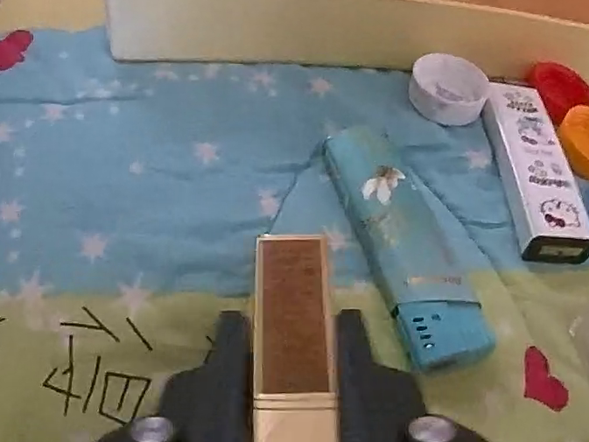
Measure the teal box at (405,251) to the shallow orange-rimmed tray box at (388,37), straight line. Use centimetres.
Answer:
9.5 centimetres
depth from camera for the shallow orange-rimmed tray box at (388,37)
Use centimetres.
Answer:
19.9 centimetres
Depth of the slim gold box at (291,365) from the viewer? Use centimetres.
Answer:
10.7 centimetres
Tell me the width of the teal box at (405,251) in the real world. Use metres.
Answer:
0.022 metres
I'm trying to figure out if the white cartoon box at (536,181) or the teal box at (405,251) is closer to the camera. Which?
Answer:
the teal box
